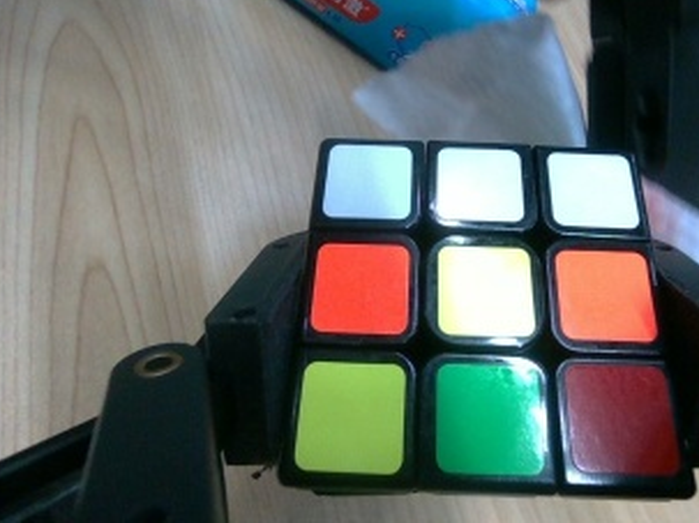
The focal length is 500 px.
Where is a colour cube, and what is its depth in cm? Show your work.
Location: (480, 316)
Endpoints: (300, 315), (660, 321)
Span in pixels = √((660 - 300)² + (321 - 315)²) = 360 px
Actual span ≈ 4.9 cm
Distance from the camera = focal length · actual span / span in pixels = 500 · 4.9 / 360 = 6.8 cm
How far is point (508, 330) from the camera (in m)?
0.068
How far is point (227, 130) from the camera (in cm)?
18.7
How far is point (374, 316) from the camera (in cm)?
6.9
